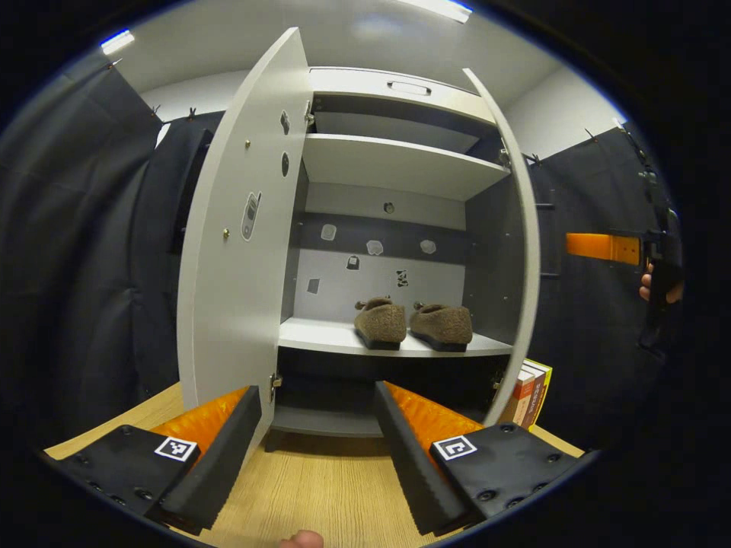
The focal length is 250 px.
Prompt: In this picture, how far from the camera is the spot at (458,270), in inches? Number only.
Response: 32.2

Prompt: What distance separates the spot at (285,334) from the camera, in inches? Number only.
Response: 18.9

Prompt: What's the distance to the spot at (342,426) from the camera position, in inches? Number only.
Response: 20.2

Prompt: dist the spot at (441,275) to the spot at (342,426), in inches? Number only.
Response: 23.9

Prompt: How far is the spot at (188,244) from where the picture was taken, in inches? Number only.
Response: 5.7

Prompt: Camera-to-spot at (469,201) range, in inches? Number only.
Response: 30.7

Prompt: Quick check: how far is the spot at (469,201) from the spot at (188,244), in inches? Number only.
Response: 33.7

